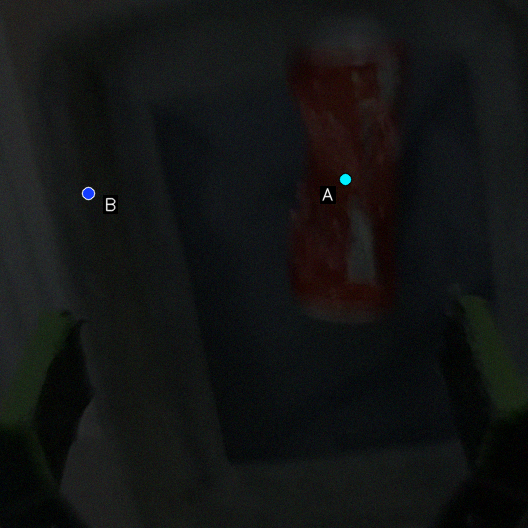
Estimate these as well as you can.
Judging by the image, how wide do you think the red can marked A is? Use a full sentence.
The width of the red can marked A is 44 mm.
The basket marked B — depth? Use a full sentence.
Along the camera's viewing axis, the basket marked B is 294 mm out.
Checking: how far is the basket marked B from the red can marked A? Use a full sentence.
The distance of the basket marked B from the red can marked A is about 115 mm.
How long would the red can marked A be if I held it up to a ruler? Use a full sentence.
Judging from the image, the red can marked A is about 142 mm long.
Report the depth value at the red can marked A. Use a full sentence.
From the lens, the red can marked A is about 290 mm away.
